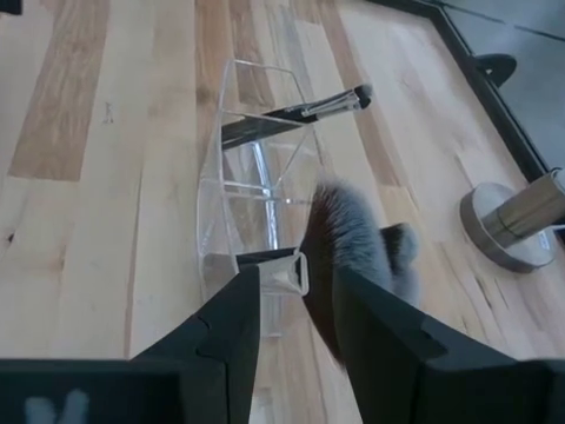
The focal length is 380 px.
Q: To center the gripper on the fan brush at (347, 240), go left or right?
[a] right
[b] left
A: a
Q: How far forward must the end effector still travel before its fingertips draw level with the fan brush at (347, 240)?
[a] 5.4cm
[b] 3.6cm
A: b
